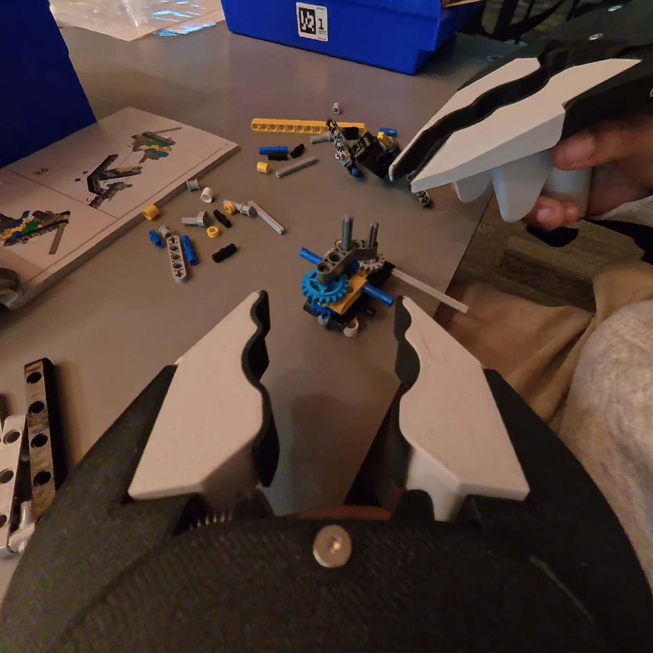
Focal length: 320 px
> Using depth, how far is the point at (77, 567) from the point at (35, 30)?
Roughly 338 millimetres.
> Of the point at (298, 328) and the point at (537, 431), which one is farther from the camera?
The point at (298, 328).
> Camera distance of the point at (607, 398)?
Roughly 118 millimetres.
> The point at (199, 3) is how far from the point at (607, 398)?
Roughly 710 millimetres.
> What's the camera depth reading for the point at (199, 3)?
Roughly 499 millimetres.
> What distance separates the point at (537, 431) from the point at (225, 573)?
Roughly 68 millimetres.
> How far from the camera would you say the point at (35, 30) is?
Roughly 228 millimetres.
